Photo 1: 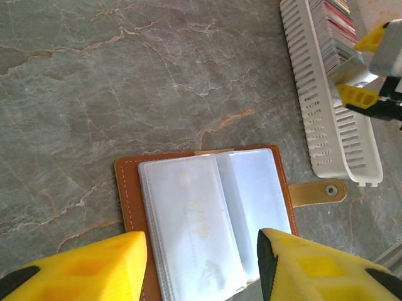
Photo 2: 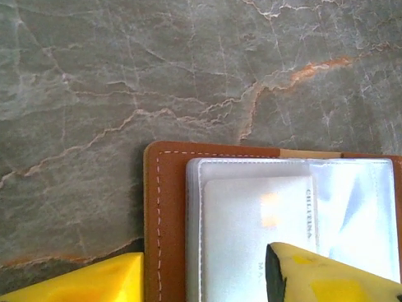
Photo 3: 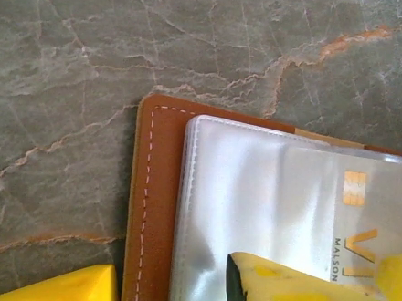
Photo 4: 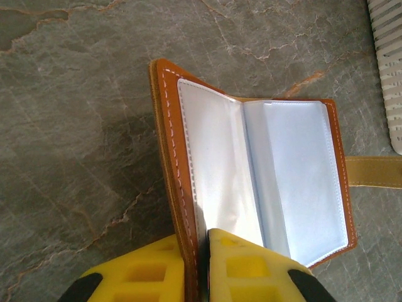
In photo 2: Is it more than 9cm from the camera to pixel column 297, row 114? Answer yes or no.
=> yes
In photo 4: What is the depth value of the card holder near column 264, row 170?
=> 13.4cm.
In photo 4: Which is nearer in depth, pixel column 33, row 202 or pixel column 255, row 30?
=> Pixel column 33, row 202 is nearer.
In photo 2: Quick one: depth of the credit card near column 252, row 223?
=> Roughly 10.5cm from the viewpoint.
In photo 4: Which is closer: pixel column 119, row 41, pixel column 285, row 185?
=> Pixel column 119, row 41 is closest.
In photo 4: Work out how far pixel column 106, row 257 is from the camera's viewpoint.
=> Somewhere near 9.6cm.
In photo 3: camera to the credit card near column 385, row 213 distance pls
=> About 12.6cm from the camera.
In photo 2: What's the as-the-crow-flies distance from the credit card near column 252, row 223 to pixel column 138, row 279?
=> Just about 4.2cm.
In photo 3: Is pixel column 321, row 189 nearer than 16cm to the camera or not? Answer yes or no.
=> yes
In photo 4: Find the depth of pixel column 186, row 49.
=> Pixel column 186, row 49 sits about 12.9cm away.
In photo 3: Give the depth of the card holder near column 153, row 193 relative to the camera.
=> Somewhere near 9.4cm.
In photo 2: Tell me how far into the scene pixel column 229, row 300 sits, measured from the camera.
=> 9.9cm or so.
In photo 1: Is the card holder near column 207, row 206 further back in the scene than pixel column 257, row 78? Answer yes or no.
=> no
